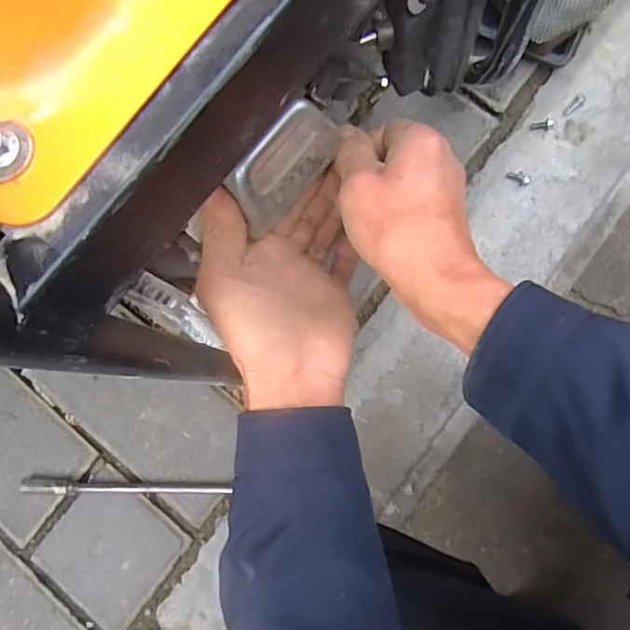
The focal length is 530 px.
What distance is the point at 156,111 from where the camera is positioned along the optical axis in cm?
14.6

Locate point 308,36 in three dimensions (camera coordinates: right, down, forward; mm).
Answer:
(-2, -88, 167)

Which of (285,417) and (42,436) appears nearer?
(285,417)

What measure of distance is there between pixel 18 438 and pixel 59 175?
47.8 centimetres

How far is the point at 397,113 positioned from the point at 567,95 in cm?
16.8

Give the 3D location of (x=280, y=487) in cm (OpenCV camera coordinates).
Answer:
(-1.8, 9.1, 27.8)

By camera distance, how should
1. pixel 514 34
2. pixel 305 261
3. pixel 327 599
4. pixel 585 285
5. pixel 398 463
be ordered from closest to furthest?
pixel 327 599
pixel 305 261
pixel 514 34
pixel 398 463
pixel 585 285

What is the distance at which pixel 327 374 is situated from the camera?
30.0 cm

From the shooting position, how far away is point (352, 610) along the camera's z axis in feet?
0.892

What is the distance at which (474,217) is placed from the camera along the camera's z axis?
52.1 cm

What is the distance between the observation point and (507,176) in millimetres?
521

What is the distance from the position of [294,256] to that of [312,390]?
0.309ft

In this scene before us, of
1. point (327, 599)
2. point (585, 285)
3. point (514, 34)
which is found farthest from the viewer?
point (585, 285)

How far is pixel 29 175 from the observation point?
0.478 ft

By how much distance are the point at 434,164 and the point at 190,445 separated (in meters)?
0.364

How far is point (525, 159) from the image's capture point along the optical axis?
52.2 centimetres

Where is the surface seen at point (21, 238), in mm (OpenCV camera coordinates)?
(-80, -21, 145)

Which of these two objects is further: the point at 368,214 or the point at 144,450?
the point at 144,450

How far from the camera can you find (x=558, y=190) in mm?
515

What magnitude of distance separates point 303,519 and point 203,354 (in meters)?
0.103

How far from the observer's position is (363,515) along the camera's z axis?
0.973ft

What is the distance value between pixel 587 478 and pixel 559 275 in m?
0.315

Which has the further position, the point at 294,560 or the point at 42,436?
the point at 42,436
